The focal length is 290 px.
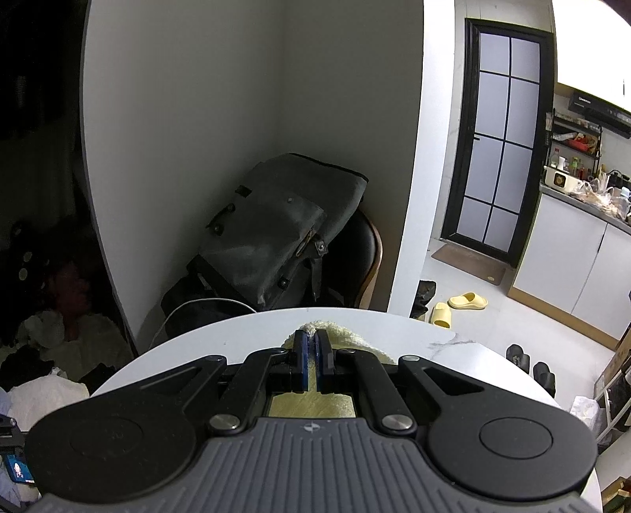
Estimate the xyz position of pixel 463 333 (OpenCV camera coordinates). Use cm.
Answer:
(79.7, 34.7, 137.8)

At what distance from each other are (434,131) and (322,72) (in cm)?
35.2

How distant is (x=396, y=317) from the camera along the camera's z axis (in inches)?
15.33

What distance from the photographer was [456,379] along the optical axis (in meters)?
0.073

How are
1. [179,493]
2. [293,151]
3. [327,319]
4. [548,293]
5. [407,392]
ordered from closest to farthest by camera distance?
[179,493] < [407,392] < [327,319] < [293,151] < [548,293]

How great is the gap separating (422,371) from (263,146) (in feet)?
2.946

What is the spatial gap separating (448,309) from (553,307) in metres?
0.817

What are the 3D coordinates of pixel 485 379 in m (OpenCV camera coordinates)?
(0.206, 0.133, 0.287)

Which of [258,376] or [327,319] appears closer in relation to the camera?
[258,376]

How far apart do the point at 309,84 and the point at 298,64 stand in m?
0.086

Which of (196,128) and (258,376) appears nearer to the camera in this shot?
(258,376)

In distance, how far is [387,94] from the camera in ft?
1.996

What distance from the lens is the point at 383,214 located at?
2.454 ft

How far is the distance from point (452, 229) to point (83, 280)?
276.3 centimetres

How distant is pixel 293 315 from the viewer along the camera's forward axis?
386 mm

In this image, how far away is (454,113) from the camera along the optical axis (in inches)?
73.53

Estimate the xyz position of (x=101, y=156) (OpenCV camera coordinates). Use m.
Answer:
(-0.506, -0.267, 0.531)

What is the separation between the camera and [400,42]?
523 mm

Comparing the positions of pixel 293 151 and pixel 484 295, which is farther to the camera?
pixel 484 295

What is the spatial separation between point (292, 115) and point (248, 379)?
35.20 inches

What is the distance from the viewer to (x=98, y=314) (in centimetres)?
138.8

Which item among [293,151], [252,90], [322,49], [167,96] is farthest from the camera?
[293,151]

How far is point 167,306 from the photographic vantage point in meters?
0.732
